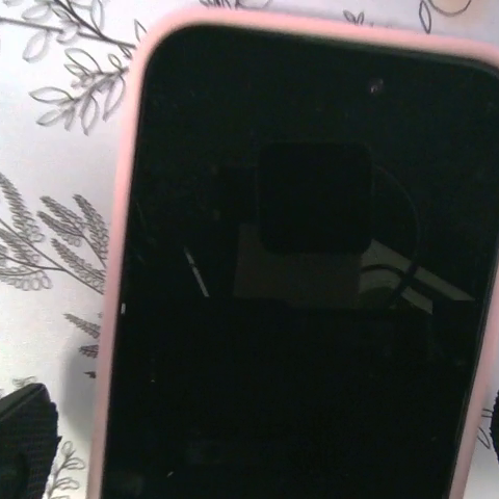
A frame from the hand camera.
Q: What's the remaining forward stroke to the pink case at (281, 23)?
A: Approx. 2.0 cm.
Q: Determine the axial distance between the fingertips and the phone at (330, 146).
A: Approx. 1.3 cm.
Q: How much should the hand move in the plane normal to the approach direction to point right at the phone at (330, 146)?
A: 0.9 cm to the right, then 5.4 cm up.
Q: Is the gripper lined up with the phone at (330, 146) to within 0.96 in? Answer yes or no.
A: No.
